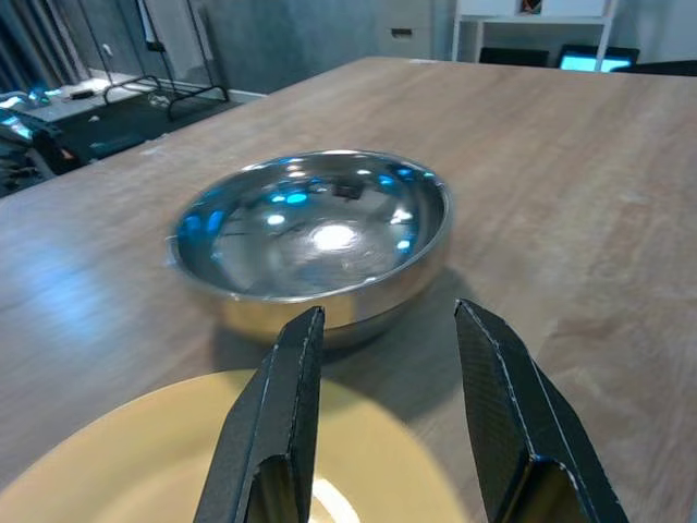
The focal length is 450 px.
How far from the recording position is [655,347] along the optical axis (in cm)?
23.9

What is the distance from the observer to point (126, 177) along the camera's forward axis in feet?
1.68

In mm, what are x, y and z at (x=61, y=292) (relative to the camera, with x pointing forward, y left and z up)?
(335, 221, -25)

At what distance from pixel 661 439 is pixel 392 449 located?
122 mm

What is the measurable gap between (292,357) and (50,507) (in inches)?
6.99

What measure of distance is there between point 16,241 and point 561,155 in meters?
0.53

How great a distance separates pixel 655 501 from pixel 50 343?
0.34m

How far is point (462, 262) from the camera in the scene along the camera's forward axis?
1.012 ft

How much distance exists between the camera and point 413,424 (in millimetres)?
211

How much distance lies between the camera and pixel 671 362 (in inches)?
9.06

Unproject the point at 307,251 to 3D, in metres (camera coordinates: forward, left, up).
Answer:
(0.290, 0.030, 0.005)

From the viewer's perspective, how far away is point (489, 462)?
7.8cm

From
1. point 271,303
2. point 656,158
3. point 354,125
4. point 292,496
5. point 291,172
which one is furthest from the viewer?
point 354,125

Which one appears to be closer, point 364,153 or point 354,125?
point 364,153

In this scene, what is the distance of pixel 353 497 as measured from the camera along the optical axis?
0.582 ft

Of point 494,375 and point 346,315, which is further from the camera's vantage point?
point 346,315

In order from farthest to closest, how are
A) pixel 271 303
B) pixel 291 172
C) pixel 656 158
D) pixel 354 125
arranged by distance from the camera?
1. pixel 354 125
2. pixel 656 158
3. pixel 291 172
4. pixel 271 303

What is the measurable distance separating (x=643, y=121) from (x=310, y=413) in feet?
1.81

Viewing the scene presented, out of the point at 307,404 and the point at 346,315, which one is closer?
the point at 307,404

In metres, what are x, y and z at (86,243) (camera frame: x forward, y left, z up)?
(0.392, 0.237, 0.014)

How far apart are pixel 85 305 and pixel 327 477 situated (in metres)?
0.23

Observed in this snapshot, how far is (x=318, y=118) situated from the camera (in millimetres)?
605

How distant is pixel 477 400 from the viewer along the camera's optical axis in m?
0.09
